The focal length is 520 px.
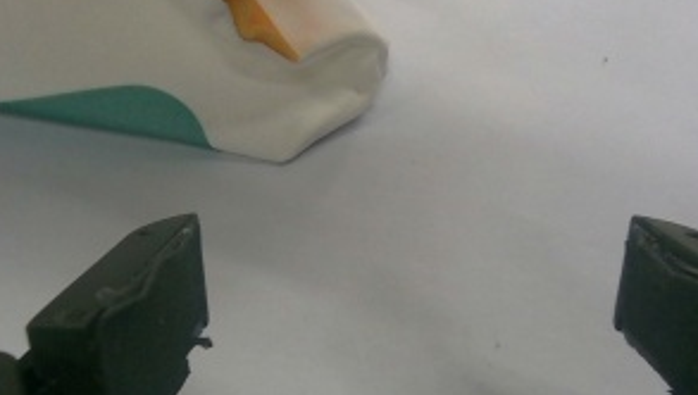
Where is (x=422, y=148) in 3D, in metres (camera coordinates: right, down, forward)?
(0.026, -0.017, 0.181)

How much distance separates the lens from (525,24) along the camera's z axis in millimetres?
221

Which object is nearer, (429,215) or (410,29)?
(429,215)

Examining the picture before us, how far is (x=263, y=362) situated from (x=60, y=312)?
7.9 cm

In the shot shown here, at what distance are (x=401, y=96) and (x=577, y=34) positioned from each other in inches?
3.37

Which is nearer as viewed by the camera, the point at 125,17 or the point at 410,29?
the point at 125,17

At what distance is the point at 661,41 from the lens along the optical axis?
0.701 feet

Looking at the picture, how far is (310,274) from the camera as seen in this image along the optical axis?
15.3cm

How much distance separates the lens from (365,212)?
16.5 centimetres

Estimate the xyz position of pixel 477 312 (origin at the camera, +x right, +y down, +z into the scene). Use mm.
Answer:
(37, 33, 145)

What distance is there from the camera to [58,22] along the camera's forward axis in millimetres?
166

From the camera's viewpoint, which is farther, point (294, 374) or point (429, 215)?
point (429, 215)

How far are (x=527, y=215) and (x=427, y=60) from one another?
0.260 feet

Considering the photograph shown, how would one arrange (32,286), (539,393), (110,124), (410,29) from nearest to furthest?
(539,393) → (32,286) → (110,124) → (410,29)

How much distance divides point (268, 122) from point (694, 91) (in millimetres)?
163

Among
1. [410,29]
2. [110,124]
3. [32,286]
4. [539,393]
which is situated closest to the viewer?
[539,393]

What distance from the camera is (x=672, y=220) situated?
0.530ft

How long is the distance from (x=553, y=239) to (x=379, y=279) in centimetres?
5.6

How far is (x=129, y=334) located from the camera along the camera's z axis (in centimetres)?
7.0

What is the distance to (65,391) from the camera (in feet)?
0.211

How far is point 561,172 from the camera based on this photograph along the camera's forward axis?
0.569 feet

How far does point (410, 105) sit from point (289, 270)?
7.9 cm

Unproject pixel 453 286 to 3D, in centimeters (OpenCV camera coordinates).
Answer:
(3.1, 2.6, 15.0)
